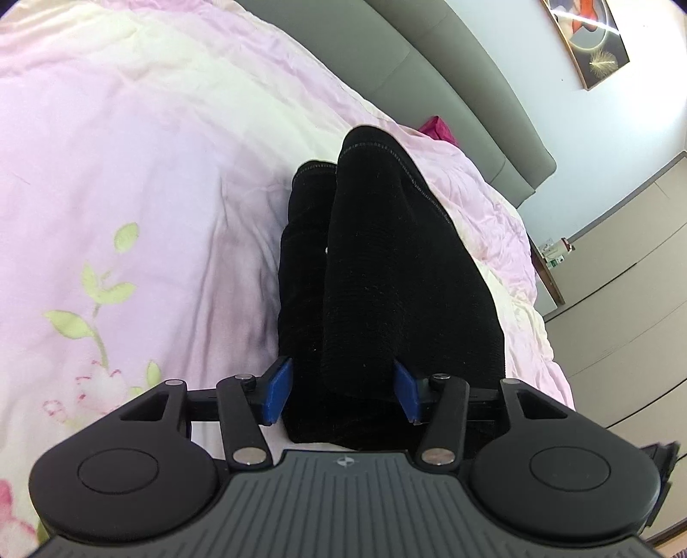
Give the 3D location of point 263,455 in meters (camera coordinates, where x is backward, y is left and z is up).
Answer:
(-0.060, 0.018, -0.037)

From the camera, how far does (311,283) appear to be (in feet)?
0.665

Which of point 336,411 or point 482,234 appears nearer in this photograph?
point 336,411

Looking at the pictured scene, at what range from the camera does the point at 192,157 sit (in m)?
0.222

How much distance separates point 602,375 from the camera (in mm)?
1347

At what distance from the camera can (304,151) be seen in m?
0.362

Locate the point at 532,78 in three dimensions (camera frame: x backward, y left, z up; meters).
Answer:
(-1.009, -0.835, 0.921)

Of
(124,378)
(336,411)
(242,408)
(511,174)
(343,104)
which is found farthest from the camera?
(511,174)

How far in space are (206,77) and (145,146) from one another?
17.5cm

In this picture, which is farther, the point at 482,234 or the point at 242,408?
the point at 482,234

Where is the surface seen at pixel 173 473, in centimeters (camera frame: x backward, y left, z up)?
(-5.0, 3.5, -3.8)

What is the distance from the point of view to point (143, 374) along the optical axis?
125 millimetres

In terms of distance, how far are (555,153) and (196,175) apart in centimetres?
172.9

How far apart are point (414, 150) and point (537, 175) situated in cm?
93.3

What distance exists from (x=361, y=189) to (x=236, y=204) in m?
0.103

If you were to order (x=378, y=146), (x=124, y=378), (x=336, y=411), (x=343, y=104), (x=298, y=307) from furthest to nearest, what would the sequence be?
(x=343, y=104) > (x=378, y=146) > (x=298, y=307) > (x=336, y=411) > (x=124, y=378)

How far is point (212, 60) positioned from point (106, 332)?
38.7 cm

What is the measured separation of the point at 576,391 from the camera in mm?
1439

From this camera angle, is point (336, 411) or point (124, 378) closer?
point (124, 378)

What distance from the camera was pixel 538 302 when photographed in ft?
5.327

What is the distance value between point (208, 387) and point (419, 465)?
12.7 centimetres

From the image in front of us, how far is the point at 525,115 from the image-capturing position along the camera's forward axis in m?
1.075

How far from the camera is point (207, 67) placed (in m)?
0.301
